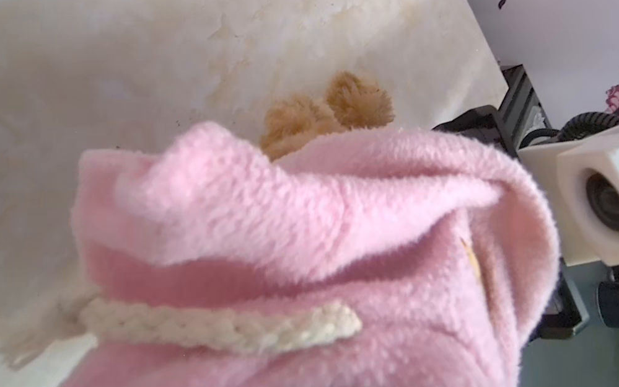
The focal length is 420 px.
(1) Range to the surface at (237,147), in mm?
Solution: 70 millimetres
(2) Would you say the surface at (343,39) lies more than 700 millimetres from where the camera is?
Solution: no
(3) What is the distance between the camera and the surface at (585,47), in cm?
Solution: 60.2 centimetres
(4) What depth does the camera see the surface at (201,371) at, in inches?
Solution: 2.8 inches
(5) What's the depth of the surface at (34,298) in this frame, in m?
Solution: 0.232 metres
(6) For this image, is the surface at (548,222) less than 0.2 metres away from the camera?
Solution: yes
